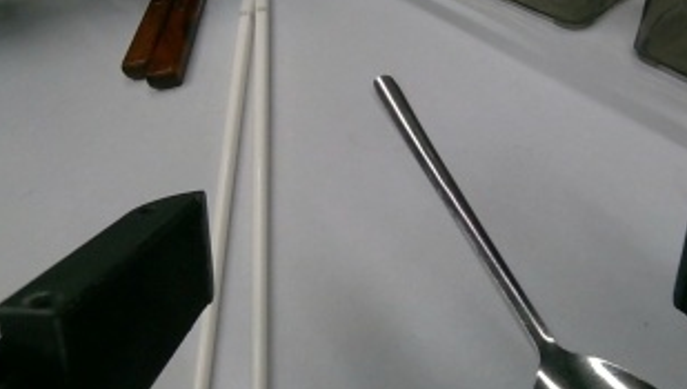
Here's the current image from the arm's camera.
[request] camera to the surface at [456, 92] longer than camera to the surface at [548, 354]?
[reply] yes
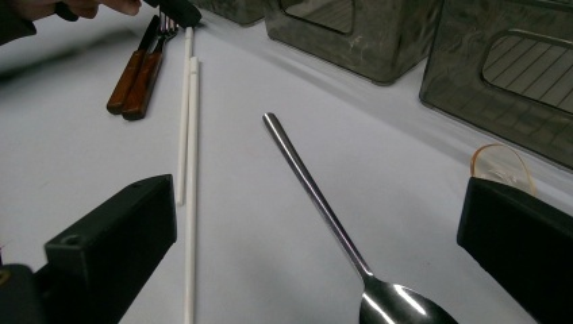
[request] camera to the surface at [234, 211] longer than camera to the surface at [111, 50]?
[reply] no
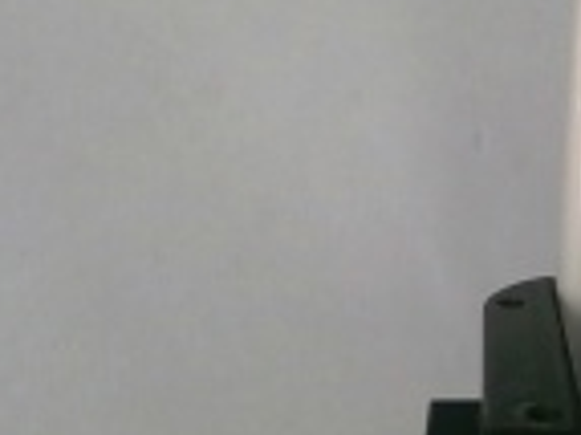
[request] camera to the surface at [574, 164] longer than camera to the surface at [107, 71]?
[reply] no
